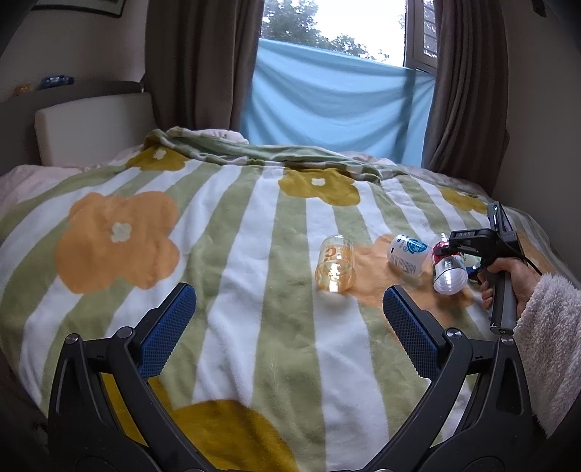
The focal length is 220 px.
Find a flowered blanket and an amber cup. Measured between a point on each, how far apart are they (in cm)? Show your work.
Flowered blanket: at (254, 254), depth ≈ 38.2 cm
Amber cup: at (335, 263), depth ≈ 31.4 cm
Offset in the image plane ≈ 12.6 cm
Depth offset = 38.2 − 31.4 = 6.8 cm
Total distance = √(offset in the image plane² + depth offset²) = √(12.6² + 6.8²) = 14.3 cm
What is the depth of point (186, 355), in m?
0.199
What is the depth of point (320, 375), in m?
0.199
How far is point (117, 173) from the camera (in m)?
0.479
